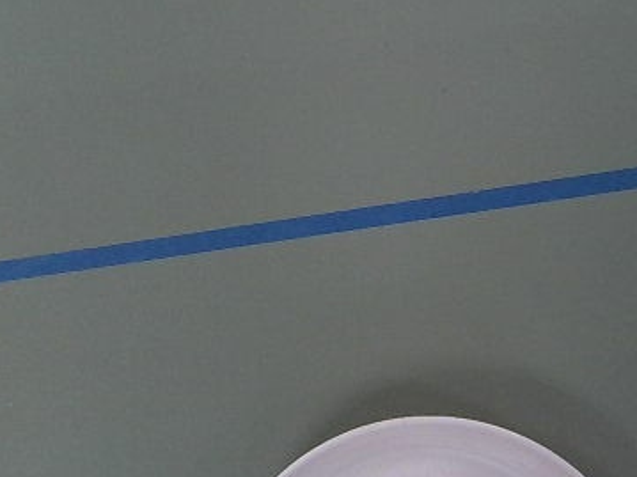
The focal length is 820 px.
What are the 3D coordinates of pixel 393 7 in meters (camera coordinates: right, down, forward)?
(0.036, -0.113, 0.399)

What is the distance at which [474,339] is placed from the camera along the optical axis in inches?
15.43

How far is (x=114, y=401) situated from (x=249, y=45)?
18.6 centimetres

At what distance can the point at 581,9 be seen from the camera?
0.388 metres

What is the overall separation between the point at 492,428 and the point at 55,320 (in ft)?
0.711

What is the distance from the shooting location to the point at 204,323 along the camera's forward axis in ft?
1.337

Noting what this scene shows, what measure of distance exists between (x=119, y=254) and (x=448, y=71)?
7.24 inches

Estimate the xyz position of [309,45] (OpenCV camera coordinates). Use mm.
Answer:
(-4, -95, 404)

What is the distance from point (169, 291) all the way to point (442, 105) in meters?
0.161

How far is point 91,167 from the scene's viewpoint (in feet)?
1.363

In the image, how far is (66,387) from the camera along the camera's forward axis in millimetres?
415

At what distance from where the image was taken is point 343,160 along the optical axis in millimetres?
401

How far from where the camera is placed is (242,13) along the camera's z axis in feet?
1.338

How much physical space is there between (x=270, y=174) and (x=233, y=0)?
0.088 meters

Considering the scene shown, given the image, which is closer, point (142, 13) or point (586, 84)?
point (586, 84)

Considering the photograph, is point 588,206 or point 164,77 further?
point 164,77

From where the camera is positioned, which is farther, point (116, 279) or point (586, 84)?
point (116, 279)

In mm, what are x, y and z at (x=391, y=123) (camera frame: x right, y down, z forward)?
(35, -56, 398)

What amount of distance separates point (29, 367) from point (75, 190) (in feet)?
0.294

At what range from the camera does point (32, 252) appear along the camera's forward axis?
41.8 centimetres

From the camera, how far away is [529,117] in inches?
15.37
